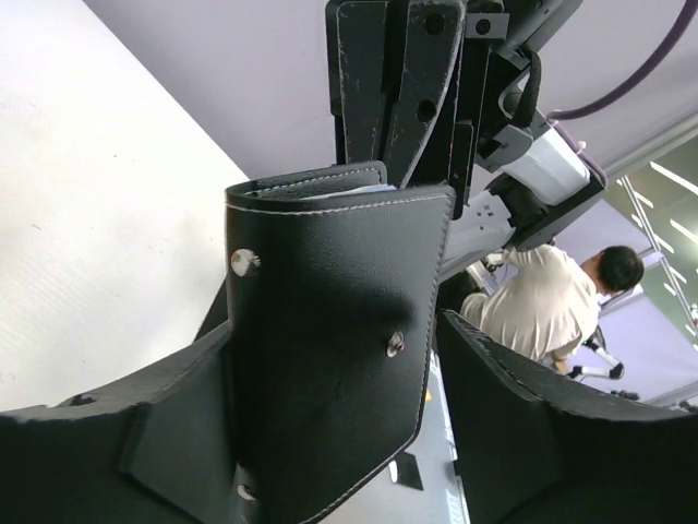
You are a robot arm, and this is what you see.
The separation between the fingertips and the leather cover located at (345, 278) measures 44 mm.
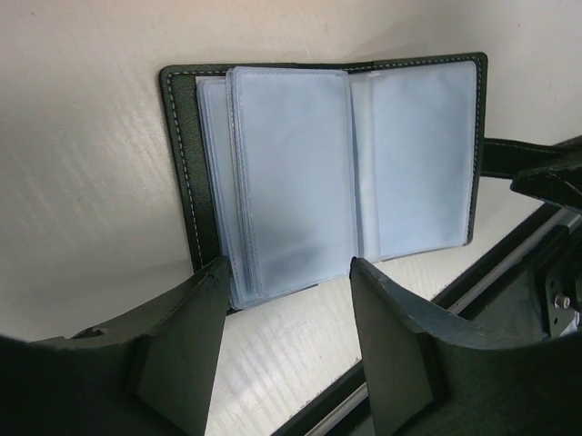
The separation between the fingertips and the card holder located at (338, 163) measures 52 mm.
